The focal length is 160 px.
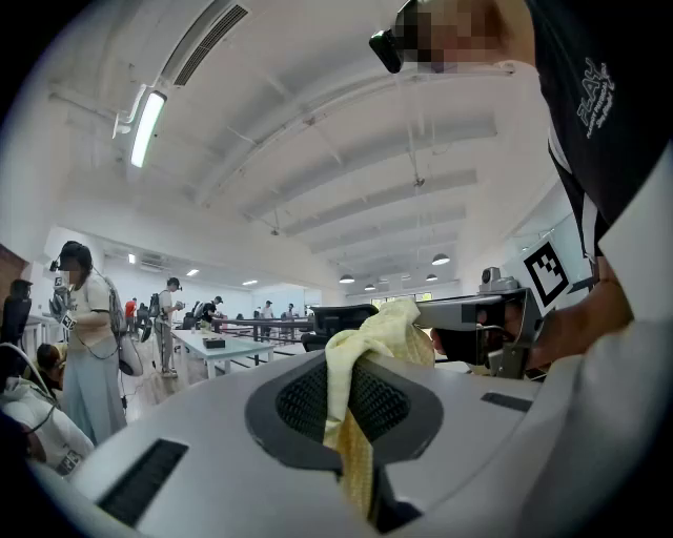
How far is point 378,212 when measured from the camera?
4326 mm

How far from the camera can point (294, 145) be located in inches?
89.51

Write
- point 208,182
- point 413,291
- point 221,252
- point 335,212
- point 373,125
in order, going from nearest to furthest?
point 373,125
point 208,182
point 221,252
point 335,212
point 413,291

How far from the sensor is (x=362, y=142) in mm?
2290

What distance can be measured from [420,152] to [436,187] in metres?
1.188

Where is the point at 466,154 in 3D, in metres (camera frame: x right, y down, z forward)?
(2.650, -2.337, 2.250)

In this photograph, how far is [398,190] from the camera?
3485 millimetres

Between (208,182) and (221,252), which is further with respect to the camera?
(221,252)

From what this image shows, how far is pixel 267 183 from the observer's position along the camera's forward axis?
300.2cm

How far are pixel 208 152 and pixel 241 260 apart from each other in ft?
8.905

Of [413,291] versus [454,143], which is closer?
[454,143]

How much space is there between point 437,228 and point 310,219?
4.178m

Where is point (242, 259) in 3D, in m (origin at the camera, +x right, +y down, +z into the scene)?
(-2.528, -0.298, 3.959)

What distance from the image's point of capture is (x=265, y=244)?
4.583m

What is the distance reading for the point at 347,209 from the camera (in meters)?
4.112

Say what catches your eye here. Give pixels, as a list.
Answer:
- yellow cloth [339, 376]

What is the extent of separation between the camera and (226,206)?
333.6 centimetres

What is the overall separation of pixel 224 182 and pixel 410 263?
6631mm
